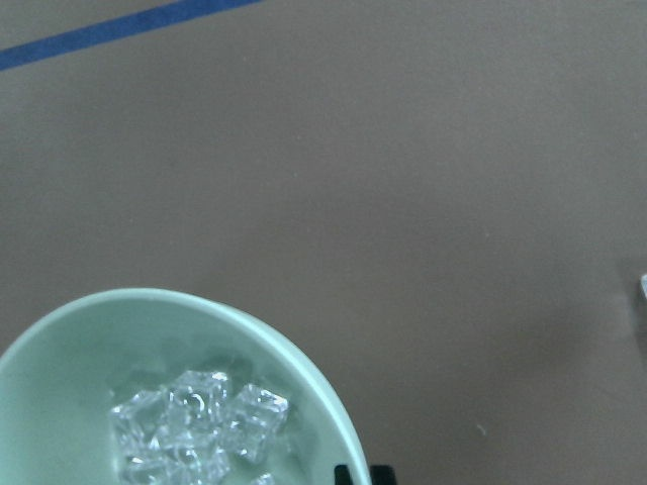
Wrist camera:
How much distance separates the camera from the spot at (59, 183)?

around 214 millimeters

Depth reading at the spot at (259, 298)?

around 193 millimeters

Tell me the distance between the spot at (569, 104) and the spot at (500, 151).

around 30 millimeters

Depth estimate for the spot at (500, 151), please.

around 180 millimeters

